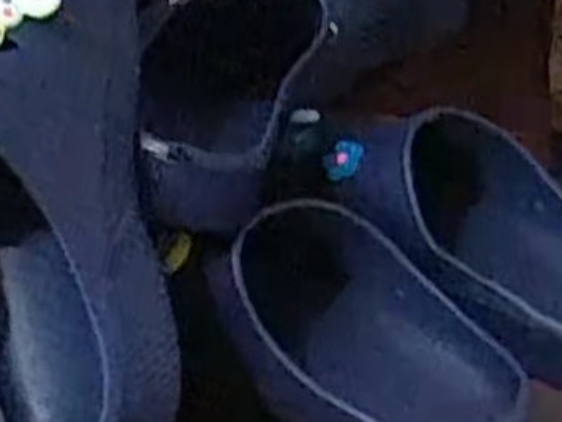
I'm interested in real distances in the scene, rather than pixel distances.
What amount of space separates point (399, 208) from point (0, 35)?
0.787 ft

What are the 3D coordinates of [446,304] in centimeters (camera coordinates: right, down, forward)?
(8.6, 4.9, 58.5)

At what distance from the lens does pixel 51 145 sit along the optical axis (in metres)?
0.477

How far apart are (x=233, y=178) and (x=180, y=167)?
2.6 centimetres

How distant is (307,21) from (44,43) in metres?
0.198

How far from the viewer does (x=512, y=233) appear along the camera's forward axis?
621 mm

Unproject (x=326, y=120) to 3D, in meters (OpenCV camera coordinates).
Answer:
(0.030, -0.059, 0.726)

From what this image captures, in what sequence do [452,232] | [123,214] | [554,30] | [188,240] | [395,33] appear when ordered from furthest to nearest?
[554,30], [395,33], [452,232], [188,240], [123,214]

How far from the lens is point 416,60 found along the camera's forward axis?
3.083 feet

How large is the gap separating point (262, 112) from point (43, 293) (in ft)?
0.731

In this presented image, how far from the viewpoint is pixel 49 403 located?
1.632 feet

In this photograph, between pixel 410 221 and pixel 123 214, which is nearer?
pixel 123 214

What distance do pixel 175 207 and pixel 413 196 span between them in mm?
140

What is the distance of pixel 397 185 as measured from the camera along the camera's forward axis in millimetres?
613

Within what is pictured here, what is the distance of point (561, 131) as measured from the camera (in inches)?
43.36

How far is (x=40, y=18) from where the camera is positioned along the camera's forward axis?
47.9 centimetres

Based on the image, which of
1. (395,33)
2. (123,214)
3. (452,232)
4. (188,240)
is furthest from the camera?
(395,33)

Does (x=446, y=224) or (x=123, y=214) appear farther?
(x=446, y=224)

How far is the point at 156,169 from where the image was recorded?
52.7 centimetres

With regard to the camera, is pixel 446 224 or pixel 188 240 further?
pixel 446 224

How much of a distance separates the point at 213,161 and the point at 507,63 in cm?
54.1

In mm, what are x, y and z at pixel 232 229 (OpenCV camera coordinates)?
(-24, 9, 550)

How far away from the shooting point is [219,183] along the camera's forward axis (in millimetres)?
531
